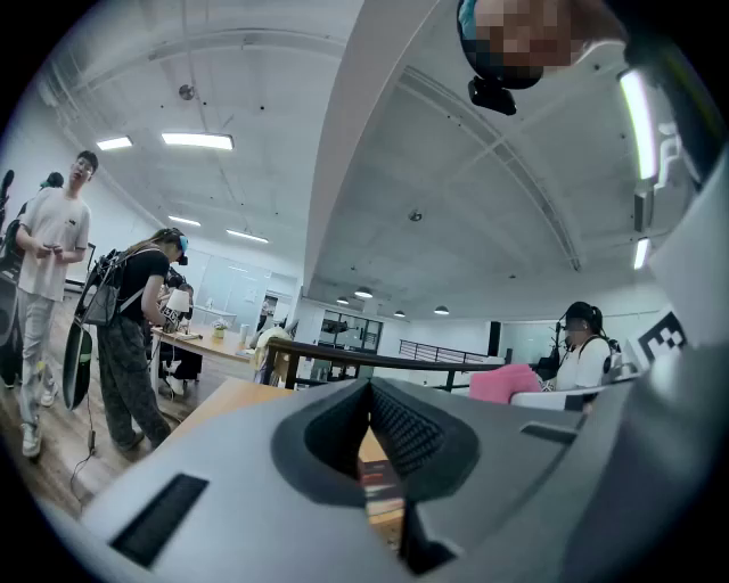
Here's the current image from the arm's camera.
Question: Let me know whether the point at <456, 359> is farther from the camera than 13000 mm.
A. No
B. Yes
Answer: A. No

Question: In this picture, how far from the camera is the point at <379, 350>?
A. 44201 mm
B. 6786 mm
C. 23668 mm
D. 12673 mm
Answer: B. 6786 mm

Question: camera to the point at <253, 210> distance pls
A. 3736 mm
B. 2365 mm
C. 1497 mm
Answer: A. 3736 mm

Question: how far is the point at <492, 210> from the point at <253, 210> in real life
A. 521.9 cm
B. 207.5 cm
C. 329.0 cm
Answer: A. 521.9 cm

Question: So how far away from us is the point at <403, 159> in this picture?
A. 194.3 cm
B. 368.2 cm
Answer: A. 194.3 cm

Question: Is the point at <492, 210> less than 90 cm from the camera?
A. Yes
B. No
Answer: B. No

